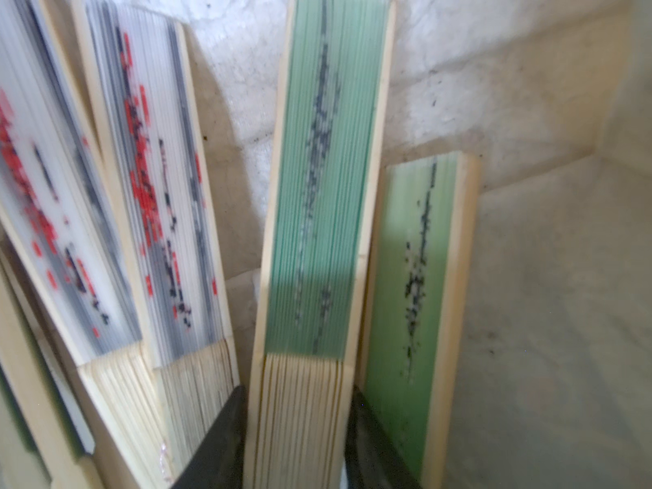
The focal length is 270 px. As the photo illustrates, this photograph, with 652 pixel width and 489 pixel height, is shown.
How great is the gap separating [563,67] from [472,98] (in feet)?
0.093

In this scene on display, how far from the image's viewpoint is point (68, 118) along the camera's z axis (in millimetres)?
81

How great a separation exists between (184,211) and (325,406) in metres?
0.076

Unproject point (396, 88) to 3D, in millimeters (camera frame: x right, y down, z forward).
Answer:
(24, -50, 97)

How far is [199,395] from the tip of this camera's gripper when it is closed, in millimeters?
40

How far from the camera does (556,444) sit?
0.105m

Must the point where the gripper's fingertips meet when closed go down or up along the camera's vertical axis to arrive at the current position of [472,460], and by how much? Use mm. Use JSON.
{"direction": "down", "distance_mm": 25}

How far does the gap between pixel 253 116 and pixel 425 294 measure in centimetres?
8.0

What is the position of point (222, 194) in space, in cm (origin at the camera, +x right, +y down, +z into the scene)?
(-4.0, -1.8, 10.2)

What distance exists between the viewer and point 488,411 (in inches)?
4.33

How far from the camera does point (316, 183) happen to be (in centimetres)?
8.3

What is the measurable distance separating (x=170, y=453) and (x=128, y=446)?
1.5 centimetres

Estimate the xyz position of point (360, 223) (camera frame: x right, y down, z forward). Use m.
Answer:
(0.010, -0.006, 0.085)

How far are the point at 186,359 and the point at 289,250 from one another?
0.056 metres

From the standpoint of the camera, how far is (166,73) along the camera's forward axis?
0.288 ft

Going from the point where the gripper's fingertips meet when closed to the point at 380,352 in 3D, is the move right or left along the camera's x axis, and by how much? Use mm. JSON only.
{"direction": "right", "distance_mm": 24}

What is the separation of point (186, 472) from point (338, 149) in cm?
8.5

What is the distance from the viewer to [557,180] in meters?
0.106

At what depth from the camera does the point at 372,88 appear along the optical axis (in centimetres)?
8.3

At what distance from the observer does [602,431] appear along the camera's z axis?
0.103 metres

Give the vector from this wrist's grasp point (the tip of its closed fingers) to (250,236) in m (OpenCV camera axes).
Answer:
(-0.023, -0.053, 0.010)

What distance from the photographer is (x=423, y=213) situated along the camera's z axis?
0.269 feet
